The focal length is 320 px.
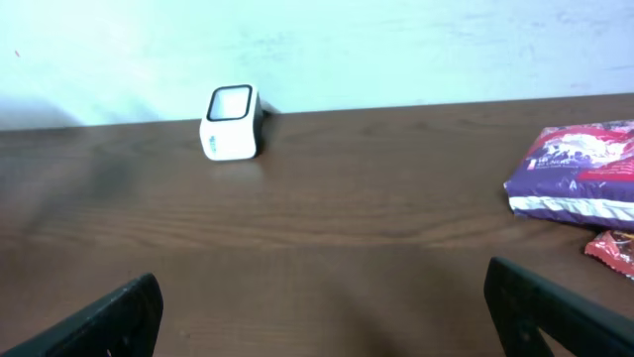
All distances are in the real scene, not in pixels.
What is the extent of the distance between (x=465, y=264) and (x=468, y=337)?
78 millimetres

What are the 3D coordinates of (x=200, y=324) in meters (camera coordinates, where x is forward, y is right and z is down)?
(0.308, -0.109, 0.142)

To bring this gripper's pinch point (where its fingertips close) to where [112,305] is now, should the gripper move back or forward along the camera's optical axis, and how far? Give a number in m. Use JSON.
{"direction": "back", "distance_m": 0.023}

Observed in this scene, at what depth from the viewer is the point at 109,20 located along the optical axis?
1.894 feet

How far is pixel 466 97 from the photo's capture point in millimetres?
594

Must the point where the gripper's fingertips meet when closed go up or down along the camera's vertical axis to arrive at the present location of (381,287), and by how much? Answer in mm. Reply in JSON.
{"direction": "down", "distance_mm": 74}

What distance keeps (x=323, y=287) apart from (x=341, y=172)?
196 millimetres

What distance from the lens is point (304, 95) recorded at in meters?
0.62

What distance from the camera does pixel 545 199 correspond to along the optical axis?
330 millimetres

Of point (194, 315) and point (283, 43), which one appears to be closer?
point (194, 315)

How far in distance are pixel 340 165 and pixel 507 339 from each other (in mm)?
412

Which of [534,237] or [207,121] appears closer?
[534,237]

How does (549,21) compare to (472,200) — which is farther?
(549,21)

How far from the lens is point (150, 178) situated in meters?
0.53

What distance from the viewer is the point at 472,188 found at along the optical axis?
41.6 centimetres

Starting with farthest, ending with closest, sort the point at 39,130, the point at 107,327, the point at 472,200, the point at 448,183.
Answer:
the point at 39,130 > the point at 448,183 > the point at 472,200 > the point at 107,327

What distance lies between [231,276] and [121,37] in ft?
1.70

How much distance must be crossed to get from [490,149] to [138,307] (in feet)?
1.68

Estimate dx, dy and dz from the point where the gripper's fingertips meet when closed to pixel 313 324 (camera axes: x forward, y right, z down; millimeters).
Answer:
(201, 0, 101)

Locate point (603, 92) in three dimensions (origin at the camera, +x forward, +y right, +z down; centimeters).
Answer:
(56.2, 51.2, -14.9)

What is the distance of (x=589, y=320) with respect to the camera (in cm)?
6.3

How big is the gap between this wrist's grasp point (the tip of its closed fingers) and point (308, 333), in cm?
22.2

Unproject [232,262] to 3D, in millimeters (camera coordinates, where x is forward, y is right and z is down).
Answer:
(365, -93, 97)

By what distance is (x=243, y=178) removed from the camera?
49.5 centimetres

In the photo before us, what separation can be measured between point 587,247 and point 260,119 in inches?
19.08

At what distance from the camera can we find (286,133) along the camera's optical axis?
23.19 inches

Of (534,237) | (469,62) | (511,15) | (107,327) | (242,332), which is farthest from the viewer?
(469,62)
